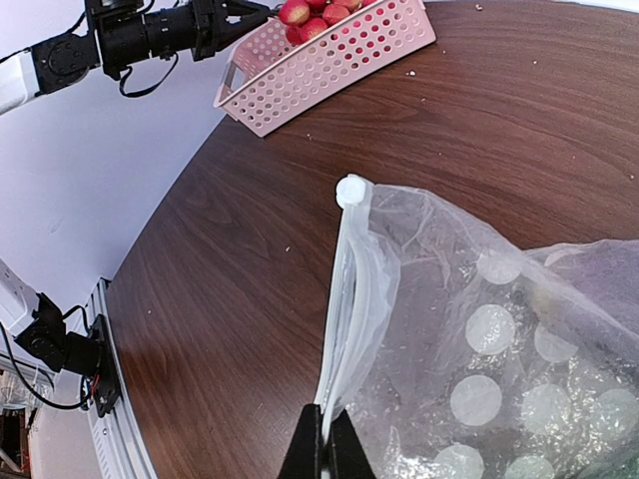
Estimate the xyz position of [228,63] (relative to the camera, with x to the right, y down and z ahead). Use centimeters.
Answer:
(-14.9, -27.0, 46.5)

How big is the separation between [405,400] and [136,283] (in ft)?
1.489

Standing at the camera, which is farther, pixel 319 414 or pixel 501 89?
pixel 501 89

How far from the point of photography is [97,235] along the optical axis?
0.567m

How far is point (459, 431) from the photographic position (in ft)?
0.541

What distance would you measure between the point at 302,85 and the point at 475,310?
32.1 cm

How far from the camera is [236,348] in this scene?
296 millimetres

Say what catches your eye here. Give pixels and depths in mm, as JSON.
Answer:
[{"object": "zip-top bag", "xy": [479, 329], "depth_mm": 187}, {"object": "tabletop", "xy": [231, 279], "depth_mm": 345}]

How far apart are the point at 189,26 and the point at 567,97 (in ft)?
1.252

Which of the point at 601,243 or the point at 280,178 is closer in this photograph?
the point at 601,243

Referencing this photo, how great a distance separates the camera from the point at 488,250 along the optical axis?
0.203 metres

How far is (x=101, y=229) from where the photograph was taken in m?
0.568

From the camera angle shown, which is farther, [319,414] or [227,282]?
[227,282]

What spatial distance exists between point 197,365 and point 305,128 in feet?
0.982

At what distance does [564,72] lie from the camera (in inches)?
8.98

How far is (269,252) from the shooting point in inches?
13.03

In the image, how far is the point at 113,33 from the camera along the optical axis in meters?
0.264

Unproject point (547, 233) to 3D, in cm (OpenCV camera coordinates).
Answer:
(14.6, -0.3, 18.9)
